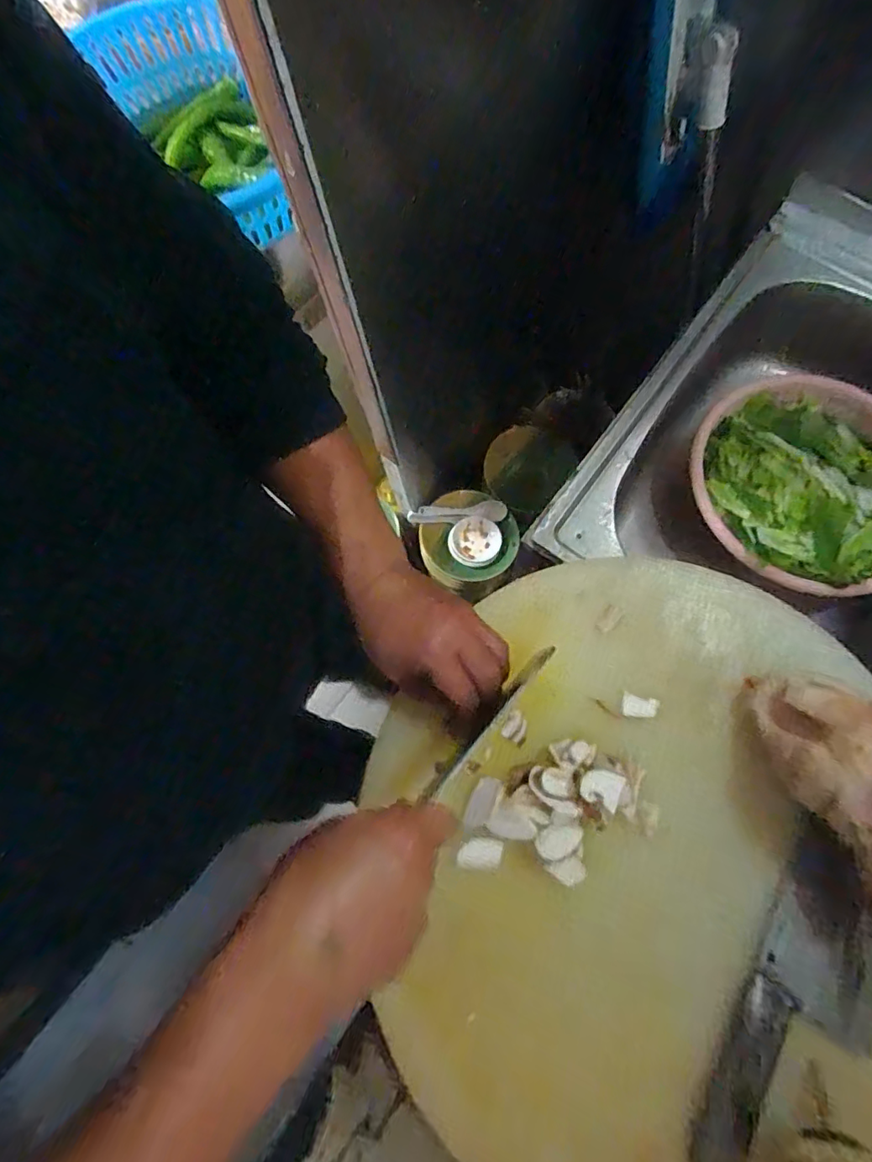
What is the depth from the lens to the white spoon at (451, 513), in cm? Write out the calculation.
Edge pixels: (407, 515), (507, 511)
Actual size across the view ~ 19.7 cm
Size in the image = sqrt((507 - 407)**2 + (515 - 511)**2) = 100 px
Focal length ~ 550 px
Distance from the camera = focal length * actual size / size in the image = 550 * 19.7 / 100 = 108.3 cm
